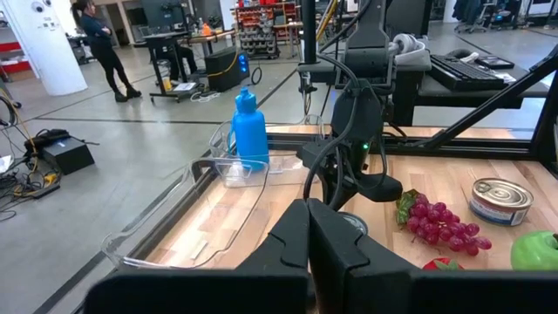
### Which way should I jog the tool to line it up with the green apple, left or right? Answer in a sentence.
Relative to the gripper, the green apple is on the right.

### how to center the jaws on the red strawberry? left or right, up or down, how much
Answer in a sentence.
Lining up the fingers on the red strawberry means moving them 19.1 cm to the right and 18.6 cm down.

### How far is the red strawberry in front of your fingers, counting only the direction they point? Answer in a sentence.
The remaining forward travel before the fingers are even with the red strawberry is 19.0 cm.

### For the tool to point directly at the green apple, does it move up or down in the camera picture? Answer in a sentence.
To point right at the green apple, the image-frame shift for the gripper is down.

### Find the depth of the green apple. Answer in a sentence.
The green apple has a depth from the camera of 35.2 cm.

